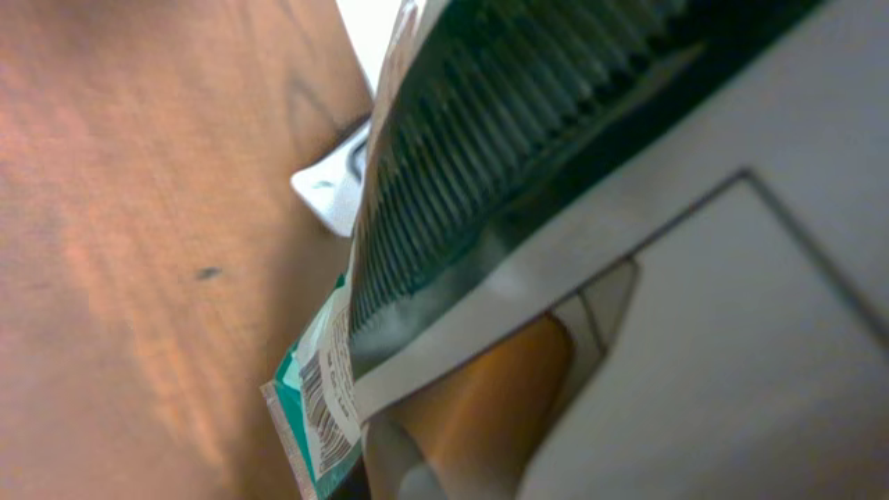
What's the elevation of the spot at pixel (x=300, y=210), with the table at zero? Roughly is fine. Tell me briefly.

Measured up from the table, the spot at pixel (x=300, y=210) is at 0 millimeters.

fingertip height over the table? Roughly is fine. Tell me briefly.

The tool tip's height over the table is 339 millimeters.

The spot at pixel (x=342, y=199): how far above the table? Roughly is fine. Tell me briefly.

Measured up from the table, the spot at pixel (x=342, y=199) is at 47 millimeters.

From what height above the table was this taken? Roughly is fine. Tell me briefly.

The camera is 401 millimeters above the table.

